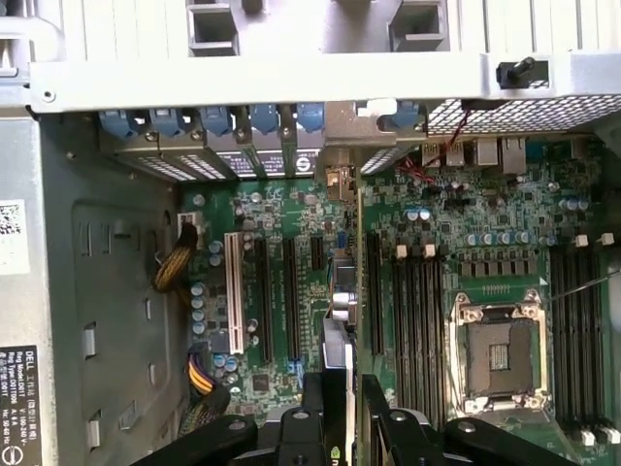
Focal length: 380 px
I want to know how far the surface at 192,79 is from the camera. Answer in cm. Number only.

13.0

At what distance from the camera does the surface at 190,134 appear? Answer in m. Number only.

0.171

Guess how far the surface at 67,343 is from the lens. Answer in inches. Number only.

5.7

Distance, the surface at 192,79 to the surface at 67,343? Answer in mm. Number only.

109

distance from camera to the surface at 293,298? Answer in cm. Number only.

27.6

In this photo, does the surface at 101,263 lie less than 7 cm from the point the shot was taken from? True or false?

False.

